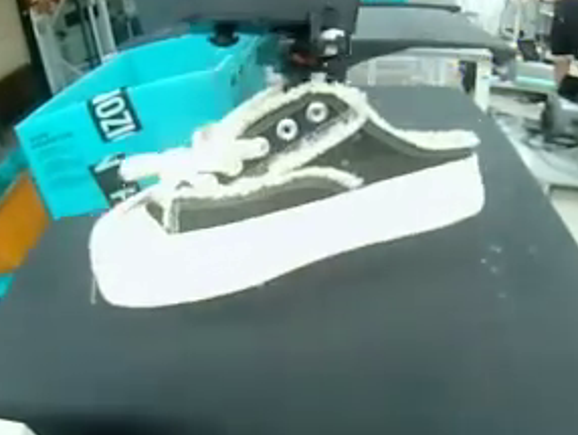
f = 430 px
When pixel 41,203 and pixel 156,108 are compared by camera distance, the farther is pixel 41,203.
From pixel 506,96 to pixel 41,203 it is 309.1 centimetres.
Along the camera's viewing axis, pixel 334,324 is 33.6 centimetres out.
As the crow flies, pixel 334,324 to pixel 455,302 is 10.6 centimetres.
Seen from the camera, of pixel 23,77 and pixel 455,302 the further one is pixel 23,77.
In this image, the depth of pixel 453,314 is roughly 32.7 centimetres.
From the look of it, pixel 506,96 is 291.3 centimetres from the camera.
